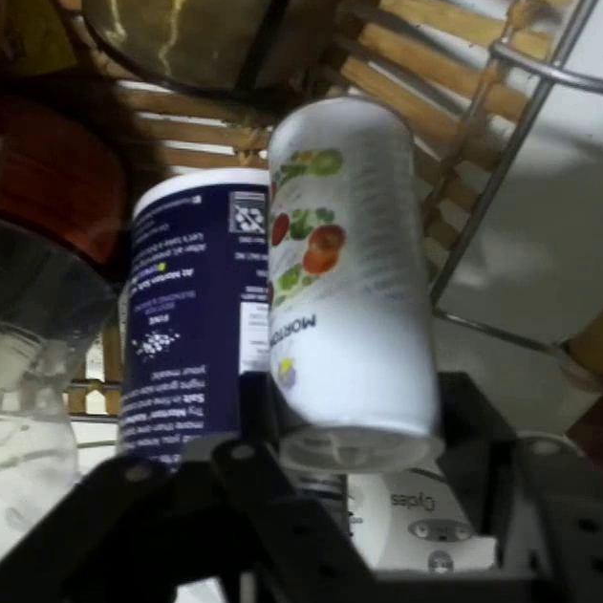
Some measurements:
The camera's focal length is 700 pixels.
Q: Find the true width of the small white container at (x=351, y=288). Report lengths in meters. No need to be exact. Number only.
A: 0.04
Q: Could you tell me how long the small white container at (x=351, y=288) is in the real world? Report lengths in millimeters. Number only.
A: 96
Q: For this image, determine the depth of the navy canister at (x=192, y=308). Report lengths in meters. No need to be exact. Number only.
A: 0.24
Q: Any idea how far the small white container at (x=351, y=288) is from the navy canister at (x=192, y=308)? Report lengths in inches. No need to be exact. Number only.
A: 3
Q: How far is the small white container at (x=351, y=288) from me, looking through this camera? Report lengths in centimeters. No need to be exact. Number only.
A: 16
